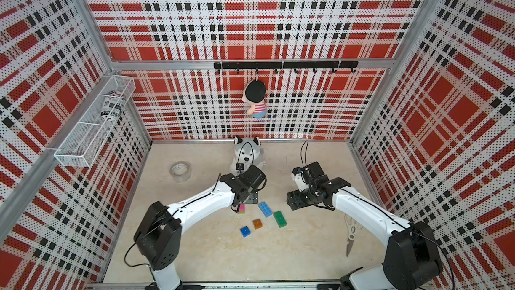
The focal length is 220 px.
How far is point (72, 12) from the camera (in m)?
0.734
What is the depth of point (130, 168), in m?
1.096
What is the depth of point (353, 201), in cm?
55.3
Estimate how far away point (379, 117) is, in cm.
106.4
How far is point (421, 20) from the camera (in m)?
0.784
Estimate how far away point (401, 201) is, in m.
0.920
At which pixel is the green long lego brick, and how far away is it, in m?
(278, 216), 0.936 m
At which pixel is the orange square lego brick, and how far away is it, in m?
(257, 224), 0.911 m
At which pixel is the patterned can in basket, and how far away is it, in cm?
(113, 103), 79.0 cm
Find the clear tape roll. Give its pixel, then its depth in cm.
(181, 172), 109.3 cm
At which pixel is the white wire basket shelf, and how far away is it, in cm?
(80, 147), 69.6 cm
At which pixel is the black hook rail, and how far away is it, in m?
(256, 65), 0.899 m
